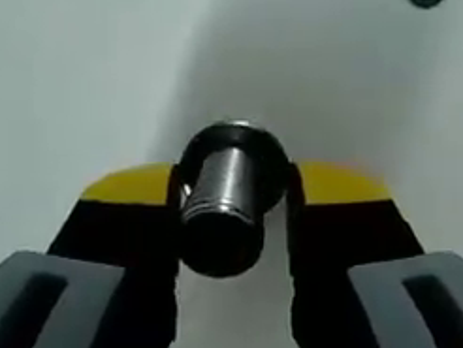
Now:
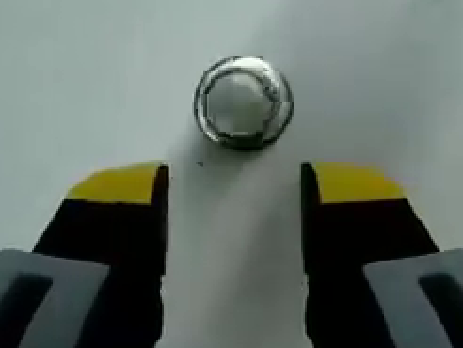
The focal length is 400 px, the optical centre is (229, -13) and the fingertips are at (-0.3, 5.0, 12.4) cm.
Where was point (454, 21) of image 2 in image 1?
[455, 30]
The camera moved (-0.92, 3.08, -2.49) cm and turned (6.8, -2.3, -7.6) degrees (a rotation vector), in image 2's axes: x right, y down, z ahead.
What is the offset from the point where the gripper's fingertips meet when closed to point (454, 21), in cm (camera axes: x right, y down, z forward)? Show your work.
Match in image 1: (455, 30)
Lens distortion: large, but it has little effect on this depth
Corrected for the turn = (455, 30) rotated by (-6.8, 2.3, 7.6) degrees = (471, 113)
Shift in y = 113 - 21 = 92 px
Pixels from centre = 113 - (-13) = 126 px
Depth = (focal length · move down - pixels from centre · move ahead) / shift = (400 · 3.08 - 126 · (-2.49)) / 92 = (1232 - (-313.74)) / 92 = 1545.74 / 92 = 16.8 cm
Right of the camera ≈ 10.8 cm
Down from the camera ≈ 1.6 cm
Offset = (right, down, depth) - fingertips = (10.8, 1.6, 16.8) - (-0.3, 5.0, 12.4) = (11.1, -3.4, 4.4) cm
Between the fingers? no
